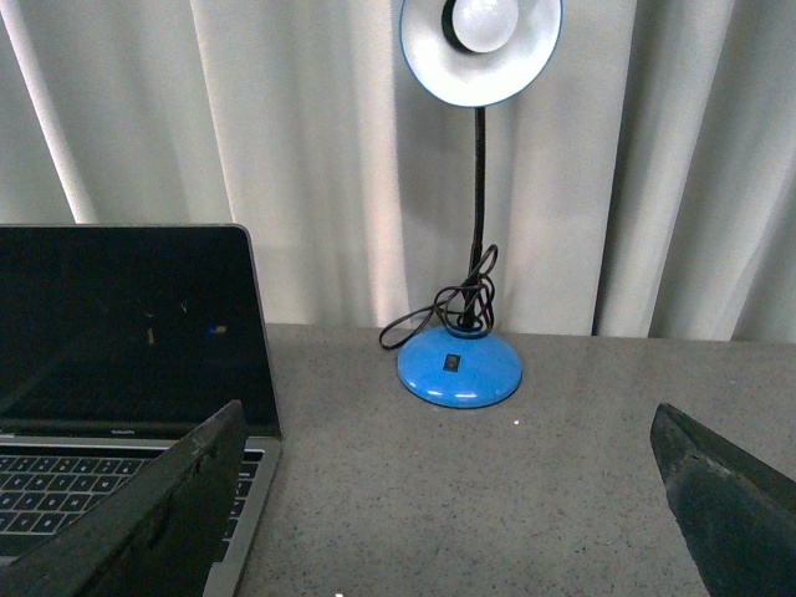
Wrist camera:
- If a loop walks image rows from top to bottom, which of the white-lined shade or the blue lamp does it hit last?
Options: the blue lamp | the white-lined shade
- the blue lamp
- Suppose the picture is drawn on a screen starting at its top row. Which shows up first, the white-lined shade or the blue lamp?
Options: the white-lined shade | the blue lamp
- the white-lined shade
